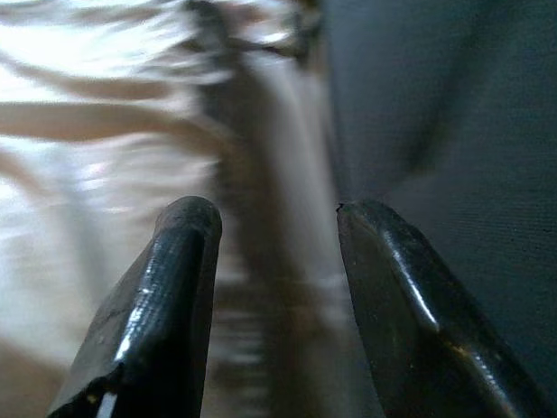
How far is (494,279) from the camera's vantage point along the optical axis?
134 millimetres

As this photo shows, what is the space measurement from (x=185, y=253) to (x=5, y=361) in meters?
0.179

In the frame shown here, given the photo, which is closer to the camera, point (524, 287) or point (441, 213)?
point (524, 287)

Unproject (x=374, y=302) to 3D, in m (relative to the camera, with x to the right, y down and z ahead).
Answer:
(0.020, 0.020, 0.079)

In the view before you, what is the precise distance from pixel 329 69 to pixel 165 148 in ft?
1.006

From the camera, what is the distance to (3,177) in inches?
10.73

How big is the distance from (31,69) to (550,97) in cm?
44.5

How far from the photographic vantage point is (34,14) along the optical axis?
0.460 metres

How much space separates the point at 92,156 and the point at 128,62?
142mm

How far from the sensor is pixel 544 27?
12.1 centimetres

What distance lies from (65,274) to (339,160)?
0.988 ft

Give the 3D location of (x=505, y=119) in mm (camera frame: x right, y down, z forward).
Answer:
(85, -34, 137)

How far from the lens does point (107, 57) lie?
15.32 inches

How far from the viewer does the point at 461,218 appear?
16.0 centimetres

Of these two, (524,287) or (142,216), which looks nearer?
(524,287)

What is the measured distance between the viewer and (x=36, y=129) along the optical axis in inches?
11.90

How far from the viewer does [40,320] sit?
0.628 ft

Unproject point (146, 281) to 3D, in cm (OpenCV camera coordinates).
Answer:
(-2.2, 1.2, 6.1)

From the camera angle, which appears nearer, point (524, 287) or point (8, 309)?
point (524, 287)

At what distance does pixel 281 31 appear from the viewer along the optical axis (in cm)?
60.9

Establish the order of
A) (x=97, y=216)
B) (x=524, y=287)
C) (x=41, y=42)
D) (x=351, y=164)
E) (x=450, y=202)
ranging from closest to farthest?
(x=524, y=287), (x=450, y=202), (x=97, y=216), (x=351, y=164), (x=41, y=42)

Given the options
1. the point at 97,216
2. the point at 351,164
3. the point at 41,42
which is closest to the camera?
the point at 97,216

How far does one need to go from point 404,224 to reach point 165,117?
0.856ft
